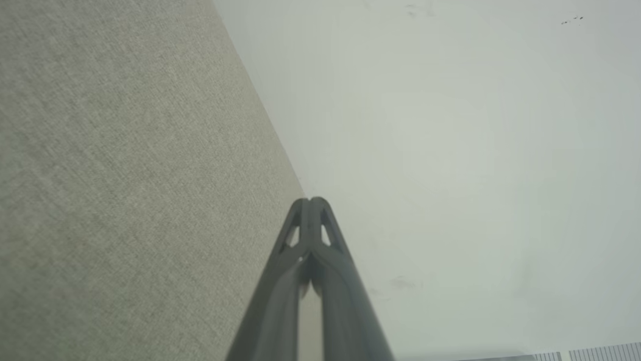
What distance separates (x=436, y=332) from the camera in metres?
1.019

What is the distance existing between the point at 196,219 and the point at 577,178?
0.789 meters

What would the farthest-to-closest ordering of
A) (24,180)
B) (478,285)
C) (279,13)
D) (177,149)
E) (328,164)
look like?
1. (478,285)
2. (328,164)
3. (279,13)
4. (177,149)
5. (24,180)

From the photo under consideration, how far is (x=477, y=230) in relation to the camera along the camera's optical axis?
758 millimetres

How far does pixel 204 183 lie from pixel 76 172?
97mm

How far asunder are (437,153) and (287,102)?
337 mm

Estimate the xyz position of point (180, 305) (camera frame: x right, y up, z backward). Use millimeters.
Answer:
(-90, -81, -190)

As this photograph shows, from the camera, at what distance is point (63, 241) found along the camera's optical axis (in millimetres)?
135

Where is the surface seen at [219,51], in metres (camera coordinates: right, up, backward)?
(-0.110, 0.141, -0.326)

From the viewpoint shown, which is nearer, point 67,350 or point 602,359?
point 67,350

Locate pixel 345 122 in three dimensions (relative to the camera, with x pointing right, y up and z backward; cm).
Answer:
(5.0, 12.2, -62.6)

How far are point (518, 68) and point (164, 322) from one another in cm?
64.8

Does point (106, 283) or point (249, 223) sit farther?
point (249, 223)

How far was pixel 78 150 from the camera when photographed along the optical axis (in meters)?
0.151

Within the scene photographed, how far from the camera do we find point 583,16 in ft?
1.577

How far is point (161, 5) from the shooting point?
0.804 ft

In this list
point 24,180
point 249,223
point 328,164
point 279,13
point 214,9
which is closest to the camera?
point 24,180

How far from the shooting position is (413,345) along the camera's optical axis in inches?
42.58

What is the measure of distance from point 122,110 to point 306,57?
0.432 meters

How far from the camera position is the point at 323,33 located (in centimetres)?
53.5

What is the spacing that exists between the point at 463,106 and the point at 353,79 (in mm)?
222

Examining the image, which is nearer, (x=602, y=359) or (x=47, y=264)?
(x=47, y=264)

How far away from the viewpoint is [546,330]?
948 mm
